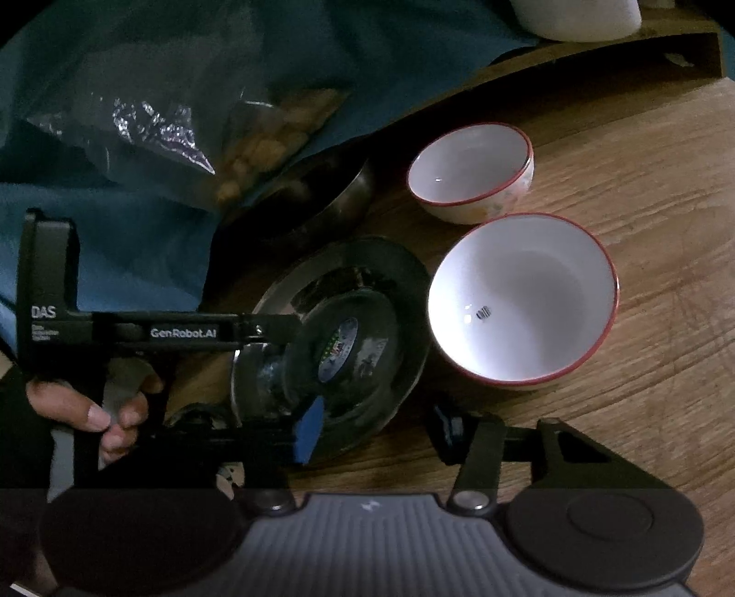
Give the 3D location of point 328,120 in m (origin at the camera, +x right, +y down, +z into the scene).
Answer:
(-0.039, -0.171, 0.253)

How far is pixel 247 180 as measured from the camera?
257mm

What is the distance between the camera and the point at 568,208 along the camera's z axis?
16.6cm

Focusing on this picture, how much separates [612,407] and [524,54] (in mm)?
235

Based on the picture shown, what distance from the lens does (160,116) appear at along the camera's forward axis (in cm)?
18.8

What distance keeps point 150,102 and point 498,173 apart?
0.869 feet

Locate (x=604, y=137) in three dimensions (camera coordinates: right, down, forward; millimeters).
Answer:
(165, -128, 172)

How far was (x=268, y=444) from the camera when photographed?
0.077 meters

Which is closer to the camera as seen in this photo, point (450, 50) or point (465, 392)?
point (465, 392)

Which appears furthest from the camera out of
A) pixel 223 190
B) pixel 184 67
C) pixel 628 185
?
pixel 223 190

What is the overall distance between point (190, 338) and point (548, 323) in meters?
0.180

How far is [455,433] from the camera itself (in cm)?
8.7

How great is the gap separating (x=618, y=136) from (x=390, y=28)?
20.1 cm

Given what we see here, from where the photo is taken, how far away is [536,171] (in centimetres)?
19.5

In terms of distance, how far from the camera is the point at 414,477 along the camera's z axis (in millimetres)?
141

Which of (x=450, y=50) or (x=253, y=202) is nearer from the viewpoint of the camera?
(x=450, y=50)

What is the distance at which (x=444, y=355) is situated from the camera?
131mm

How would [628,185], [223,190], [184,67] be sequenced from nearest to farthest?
1. [628,185]
2. [184,67]
3. [223,190]

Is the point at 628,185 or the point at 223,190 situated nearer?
the point at 628,185

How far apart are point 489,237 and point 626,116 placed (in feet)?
0.591

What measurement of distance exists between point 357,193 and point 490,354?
156mm

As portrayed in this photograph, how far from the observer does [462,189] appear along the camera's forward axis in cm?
20.7

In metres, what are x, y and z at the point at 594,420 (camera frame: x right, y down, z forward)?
(0.088, 0.041, 0.109)
